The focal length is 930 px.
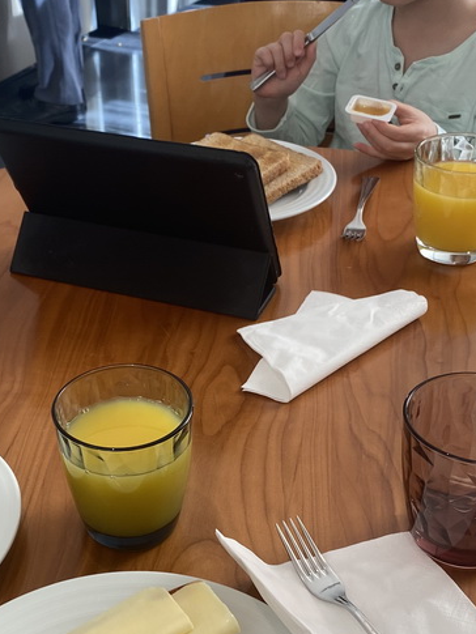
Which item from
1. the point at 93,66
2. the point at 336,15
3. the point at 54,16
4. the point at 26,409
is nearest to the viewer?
the point at 26,409

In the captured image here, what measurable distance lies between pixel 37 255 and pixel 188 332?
265 millimetres

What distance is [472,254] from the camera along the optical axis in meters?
1.31

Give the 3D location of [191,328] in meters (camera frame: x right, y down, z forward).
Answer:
(-0.06, 0.02, 1.18)

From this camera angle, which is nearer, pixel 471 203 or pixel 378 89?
pixel 471 203

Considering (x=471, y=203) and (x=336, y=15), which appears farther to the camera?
(x=336, y=15)

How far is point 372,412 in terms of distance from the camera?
104 centimetres

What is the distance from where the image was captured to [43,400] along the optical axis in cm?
106

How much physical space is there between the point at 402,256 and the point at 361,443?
16.2 inches

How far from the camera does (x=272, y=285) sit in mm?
1223

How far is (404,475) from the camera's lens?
0.89m

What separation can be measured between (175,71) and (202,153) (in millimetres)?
1049

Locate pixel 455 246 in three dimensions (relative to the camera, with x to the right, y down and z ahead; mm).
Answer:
(294, -94, 1299)

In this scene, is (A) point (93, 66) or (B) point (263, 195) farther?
(A) point (93, 66)

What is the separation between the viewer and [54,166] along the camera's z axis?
117 centimetres

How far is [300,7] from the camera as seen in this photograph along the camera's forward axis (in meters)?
2.07

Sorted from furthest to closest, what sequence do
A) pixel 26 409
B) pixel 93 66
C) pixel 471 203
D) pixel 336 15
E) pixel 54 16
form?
1. pixel 93 66
2. pixel 54 16
3. pixel 336 15
4. pixel 471 203
5. pixel 26 409

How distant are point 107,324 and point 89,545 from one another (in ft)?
1.26

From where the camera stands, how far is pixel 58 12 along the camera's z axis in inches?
153

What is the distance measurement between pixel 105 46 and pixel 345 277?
3.84m

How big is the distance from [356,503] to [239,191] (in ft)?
1.26

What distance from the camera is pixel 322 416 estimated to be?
103 cm

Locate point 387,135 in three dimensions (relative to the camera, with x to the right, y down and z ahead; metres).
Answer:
(0.23, -0.28, 1.48)
